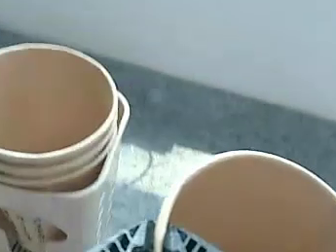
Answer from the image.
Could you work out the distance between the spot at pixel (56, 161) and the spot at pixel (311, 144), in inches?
That's roughly 13.8 inches.
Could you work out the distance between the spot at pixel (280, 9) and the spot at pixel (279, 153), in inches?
That's roughly 5.8 inches.
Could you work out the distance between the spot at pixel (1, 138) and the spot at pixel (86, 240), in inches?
That's roughly 2.9 inches.
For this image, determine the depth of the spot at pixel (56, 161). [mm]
It's about 196 millimeters away.
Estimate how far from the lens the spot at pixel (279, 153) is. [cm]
46.3 centimeters or so.
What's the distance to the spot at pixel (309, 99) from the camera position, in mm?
Close to 500 millimeters.
